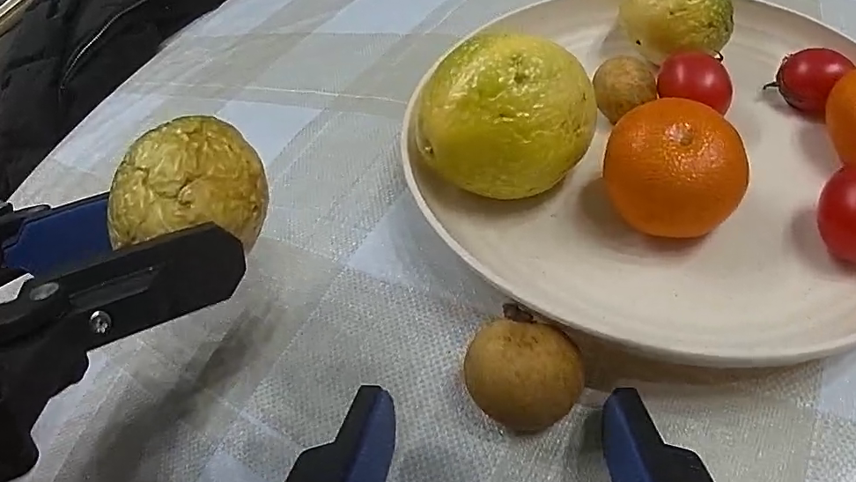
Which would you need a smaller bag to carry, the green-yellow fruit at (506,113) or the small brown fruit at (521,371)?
the small brown fruit
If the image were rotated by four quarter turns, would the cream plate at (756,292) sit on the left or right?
right
